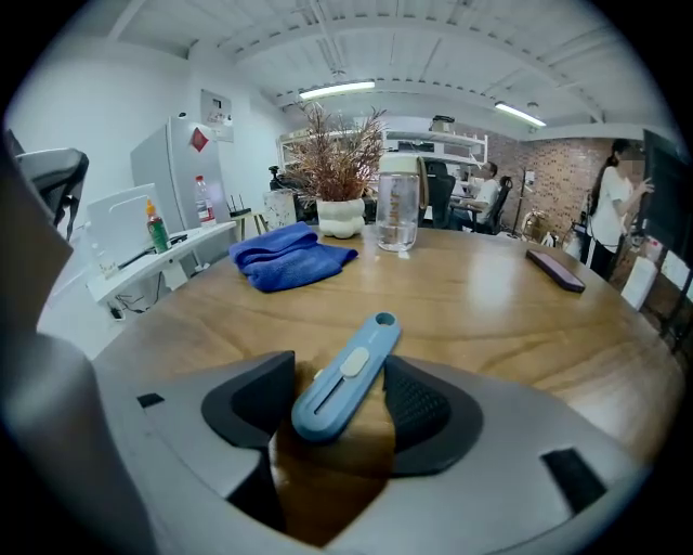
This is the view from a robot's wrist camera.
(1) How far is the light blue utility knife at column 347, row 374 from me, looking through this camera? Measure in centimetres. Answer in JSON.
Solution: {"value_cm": 8.8}
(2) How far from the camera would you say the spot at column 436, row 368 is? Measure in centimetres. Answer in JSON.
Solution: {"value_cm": 6.8}
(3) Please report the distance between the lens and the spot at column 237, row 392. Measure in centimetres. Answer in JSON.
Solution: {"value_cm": 4.9}
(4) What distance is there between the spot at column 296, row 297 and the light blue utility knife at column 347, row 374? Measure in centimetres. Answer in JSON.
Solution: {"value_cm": 11.5}
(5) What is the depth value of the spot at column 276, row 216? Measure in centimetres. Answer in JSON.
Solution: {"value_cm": 35.1}
